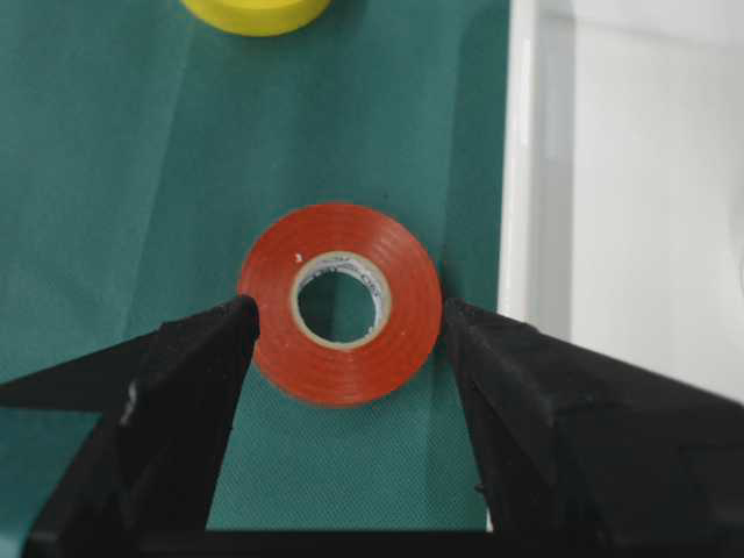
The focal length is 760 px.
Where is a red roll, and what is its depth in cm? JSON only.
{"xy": [343, 372], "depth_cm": 26.7}
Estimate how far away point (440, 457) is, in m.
0.280
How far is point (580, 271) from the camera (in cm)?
30.9
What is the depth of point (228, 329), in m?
0.130
